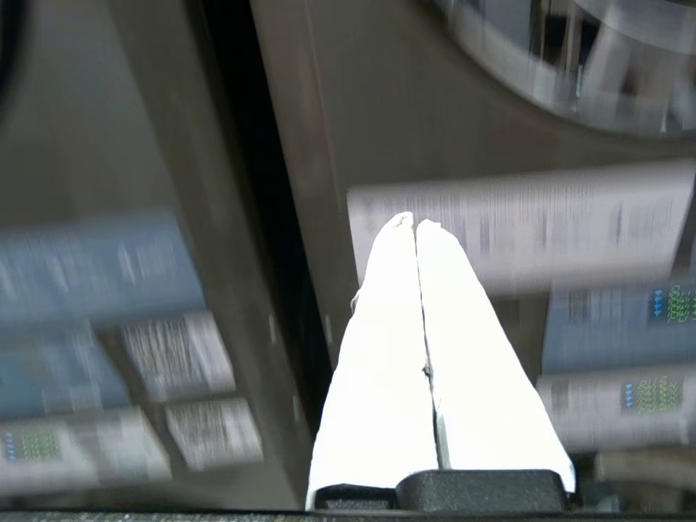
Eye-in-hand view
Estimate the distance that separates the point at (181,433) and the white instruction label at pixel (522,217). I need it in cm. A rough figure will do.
45 centimeters
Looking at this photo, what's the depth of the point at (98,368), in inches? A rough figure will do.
20 inches
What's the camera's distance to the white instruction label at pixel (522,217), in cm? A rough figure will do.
39 centimeters
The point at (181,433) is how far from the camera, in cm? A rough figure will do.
56 centimeters
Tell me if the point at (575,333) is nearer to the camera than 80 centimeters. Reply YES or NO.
YES
